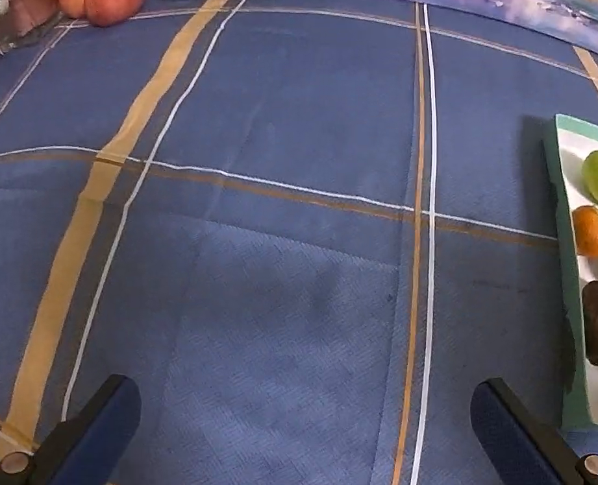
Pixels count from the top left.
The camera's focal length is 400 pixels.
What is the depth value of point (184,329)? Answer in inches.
~8.5 in.
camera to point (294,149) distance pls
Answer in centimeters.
~27.3 cm.
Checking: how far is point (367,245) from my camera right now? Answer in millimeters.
~237 mm.
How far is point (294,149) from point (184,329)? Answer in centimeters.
~14.1 cm.
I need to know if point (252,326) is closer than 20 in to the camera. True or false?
True.
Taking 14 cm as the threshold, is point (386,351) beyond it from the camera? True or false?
True.
